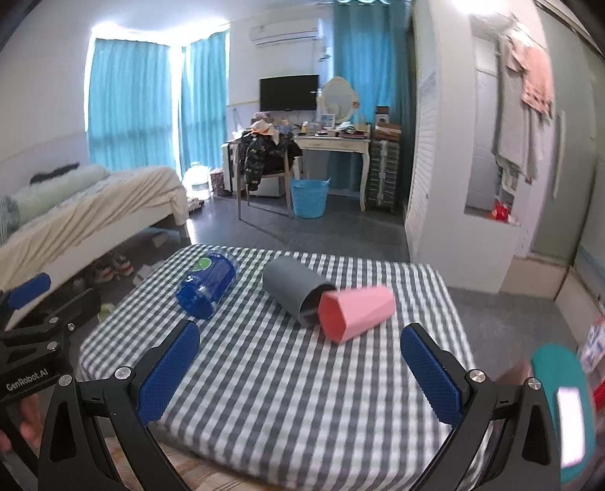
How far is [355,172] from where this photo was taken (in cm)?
254.8

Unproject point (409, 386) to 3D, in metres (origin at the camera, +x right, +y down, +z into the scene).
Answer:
(0.125, 0.164, 0.228)

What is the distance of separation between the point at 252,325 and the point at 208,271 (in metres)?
0.10

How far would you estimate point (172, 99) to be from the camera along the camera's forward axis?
280.1cm

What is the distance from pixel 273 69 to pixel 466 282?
114.28 inches

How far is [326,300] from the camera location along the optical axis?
302 millimetres

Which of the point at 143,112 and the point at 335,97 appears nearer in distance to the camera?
the point at 335,97

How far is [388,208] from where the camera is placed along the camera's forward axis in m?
2.28

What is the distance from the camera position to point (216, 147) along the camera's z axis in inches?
123.81

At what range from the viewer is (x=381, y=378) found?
9.59 inches

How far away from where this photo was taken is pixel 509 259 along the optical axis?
38.88 inches

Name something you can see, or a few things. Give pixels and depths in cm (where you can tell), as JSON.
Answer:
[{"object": "table", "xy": [301, 401], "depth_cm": 22.1}, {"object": "grey cup", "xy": [296, 289], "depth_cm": 31.3}, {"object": "pink faceted cup", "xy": [356, 313], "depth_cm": 27.1}, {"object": "blue clear cup", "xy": [207, 289]}]

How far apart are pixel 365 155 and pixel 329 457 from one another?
226.8 cm

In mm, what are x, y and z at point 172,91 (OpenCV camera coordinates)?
(-1956, -2366, 2732)

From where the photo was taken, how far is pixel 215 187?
2871 millimetres

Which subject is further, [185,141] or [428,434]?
[185,141]

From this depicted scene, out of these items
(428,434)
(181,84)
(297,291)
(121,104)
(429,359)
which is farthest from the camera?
(181,84)

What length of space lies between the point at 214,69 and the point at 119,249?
275.8cm
